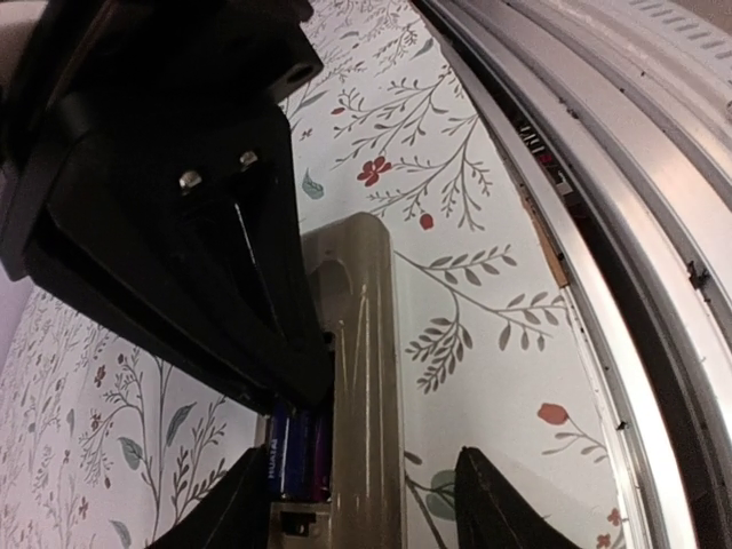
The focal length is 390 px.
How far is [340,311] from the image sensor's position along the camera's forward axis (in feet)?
0.389

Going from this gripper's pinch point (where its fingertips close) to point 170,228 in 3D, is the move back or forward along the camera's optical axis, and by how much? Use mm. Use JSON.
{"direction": "back", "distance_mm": 29}

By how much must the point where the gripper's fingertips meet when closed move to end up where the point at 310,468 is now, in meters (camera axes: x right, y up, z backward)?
(-0.014, 0.002, 0.004)

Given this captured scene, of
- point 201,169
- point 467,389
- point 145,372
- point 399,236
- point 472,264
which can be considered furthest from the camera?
point 145,372

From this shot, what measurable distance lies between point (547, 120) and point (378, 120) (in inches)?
3.78

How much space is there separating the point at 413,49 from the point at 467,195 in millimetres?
155

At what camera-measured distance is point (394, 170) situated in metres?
0.179

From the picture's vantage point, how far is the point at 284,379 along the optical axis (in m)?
0.089

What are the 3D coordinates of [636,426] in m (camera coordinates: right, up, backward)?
(0.081, -0.047, -0.090)

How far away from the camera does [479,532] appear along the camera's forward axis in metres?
0.074

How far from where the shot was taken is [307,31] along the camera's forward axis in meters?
0.398

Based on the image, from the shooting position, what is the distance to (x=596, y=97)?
14.1cm

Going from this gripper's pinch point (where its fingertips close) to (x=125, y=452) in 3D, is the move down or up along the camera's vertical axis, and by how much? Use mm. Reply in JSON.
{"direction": "down", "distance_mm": 48}

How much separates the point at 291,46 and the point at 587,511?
0.443ft

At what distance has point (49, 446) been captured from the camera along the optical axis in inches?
8.63

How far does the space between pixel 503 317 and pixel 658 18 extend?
0.199m

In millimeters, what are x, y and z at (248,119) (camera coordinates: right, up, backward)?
(-29, 38, -91)

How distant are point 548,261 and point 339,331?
71 mm

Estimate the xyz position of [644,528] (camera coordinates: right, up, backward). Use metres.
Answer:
(0.072, -0.066, -0.066)

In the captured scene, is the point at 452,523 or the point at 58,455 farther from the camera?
the point at 58,455

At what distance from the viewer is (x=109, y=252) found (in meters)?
0.062

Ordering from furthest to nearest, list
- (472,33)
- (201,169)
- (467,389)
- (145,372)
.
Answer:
(472,33), (145,372), (467,389), (201,169)

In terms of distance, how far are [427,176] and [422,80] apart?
8.6 centimetres

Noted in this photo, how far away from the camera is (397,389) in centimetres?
11.7

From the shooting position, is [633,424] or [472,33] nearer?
[633,424]

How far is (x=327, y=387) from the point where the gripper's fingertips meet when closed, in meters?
0.024

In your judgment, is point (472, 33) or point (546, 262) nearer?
point (546, 262)
